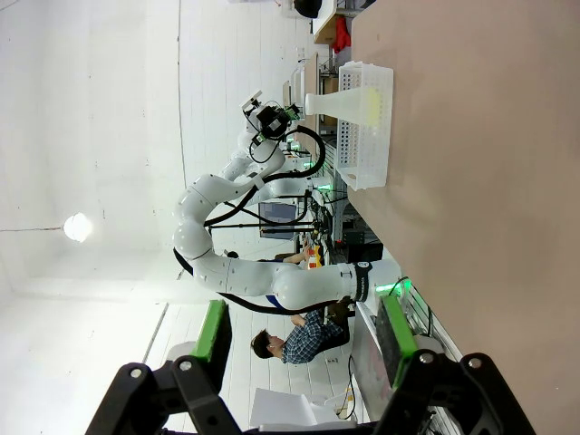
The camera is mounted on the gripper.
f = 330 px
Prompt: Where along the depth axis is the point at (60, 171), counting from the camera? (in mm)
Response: 3722 millimeters

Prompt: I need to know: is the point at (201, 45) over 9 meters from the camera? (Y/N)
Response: N

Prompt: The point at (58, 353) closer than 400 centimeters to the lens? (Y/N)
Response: Y

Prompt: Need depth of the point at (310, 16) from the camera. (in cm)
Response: 141.0 centimeters

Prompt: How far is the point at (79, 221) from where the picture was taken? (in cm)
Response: 268.5 centimeters

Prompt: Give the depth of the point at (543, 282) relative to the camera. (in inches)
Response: 10.5 inches

